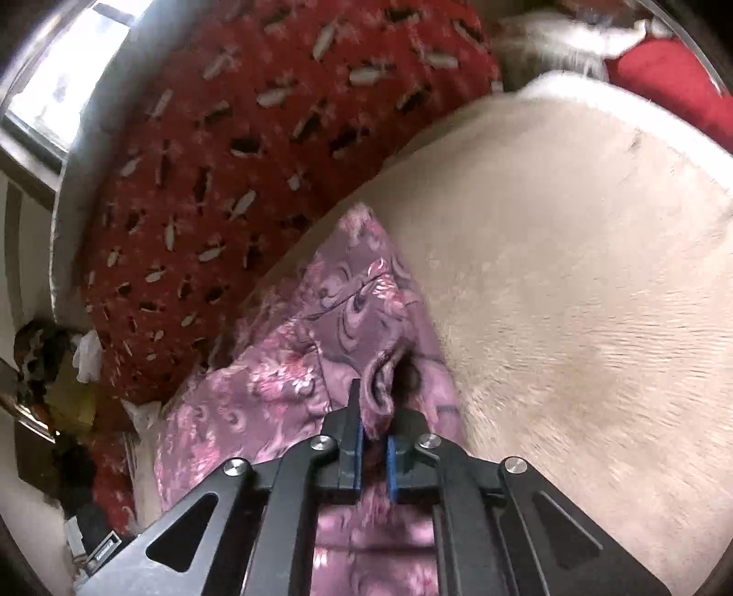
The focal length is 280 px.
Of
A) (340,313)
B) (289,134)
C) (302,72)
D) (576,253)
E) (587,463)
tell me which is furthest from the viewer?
(289,134)

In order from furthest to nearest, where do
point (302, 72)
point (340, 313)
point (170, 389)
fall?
point (170, 389), point (302, 72), point (340, 313)

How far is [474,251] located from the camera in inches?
5.38

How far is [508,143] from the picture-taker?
5.77 inches

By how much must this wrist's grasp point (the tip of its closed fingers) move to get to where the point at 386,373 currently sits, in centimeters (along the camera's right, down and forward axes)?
(0.5, -1.3, -2.3)

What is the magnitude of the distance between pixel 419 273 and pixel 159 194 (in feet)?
1.04

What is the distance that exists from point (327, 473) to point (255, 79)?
319 mm

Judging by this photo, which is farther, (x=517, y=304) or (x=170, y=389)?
(x=170, y=389)

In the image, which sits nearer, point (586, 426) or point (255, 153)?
point (586, 426)

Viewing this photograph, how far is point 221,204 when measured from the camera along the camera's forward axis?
0.28 metres

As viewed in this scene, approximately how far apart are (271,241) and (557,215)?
31.5 centimetres

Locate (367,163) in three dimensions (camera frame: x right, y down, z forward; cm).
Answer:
(-0.3, -16.5, 28.9)

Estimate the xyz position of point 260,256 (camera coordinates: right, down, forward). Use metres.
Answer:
(-0.143, -0.071, 0.345)

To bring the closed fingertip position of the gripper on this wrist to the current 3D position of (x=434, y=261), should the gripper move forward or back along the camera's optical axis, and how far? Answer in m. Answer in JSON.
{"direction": "forward", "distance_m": 0.025}

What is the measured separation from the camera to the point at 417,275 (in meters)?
0.16

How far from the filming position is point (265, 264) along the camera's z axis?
0.36 metres

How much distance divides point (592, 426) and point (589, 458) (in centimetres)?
1.2

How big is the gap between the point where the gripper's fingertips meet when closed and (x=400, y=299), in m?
0.04

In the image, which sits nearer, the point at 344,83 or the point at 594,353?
the point at 594,353

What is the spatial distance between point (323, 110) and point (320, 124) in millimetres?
17

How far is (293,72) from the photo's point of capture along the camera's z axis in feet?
0.65

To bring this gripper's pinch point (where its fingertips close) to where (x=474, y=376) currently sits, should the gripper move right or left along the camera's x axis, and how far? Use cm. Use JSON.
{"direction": "right", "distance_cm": 4.4}

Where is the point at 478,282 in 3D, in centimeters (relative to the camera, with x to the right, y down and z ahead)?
(5.2, -1.3, 12.9)

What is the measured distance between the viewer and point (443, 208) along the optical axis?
0.16 m

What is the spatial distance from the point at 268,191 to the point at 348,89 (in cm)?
14.5

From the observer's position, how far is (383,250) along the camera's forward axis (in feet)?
0.51

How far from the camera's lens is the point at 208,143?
9.00 inches
